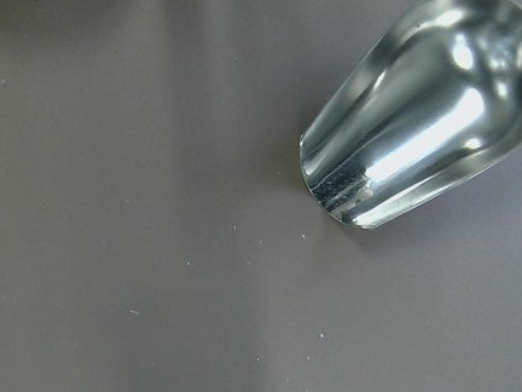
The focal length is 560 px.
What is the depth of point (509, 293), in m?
0.339
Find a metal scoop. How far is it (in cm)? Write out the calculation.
Pixel: (425, 109)
Opposite edges: (396, 21), (518, 143)
Apparent span = sqrt((518 - 396)**2 + (143 - 21)**2) = 173 px
True span ~ 9.6 cm
Distance = focal length * true span / apparent span = 560 * 9.6 / 173 = 31.1 cm
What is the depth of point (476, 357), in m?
0.341
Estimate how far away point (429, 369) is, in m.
0.343
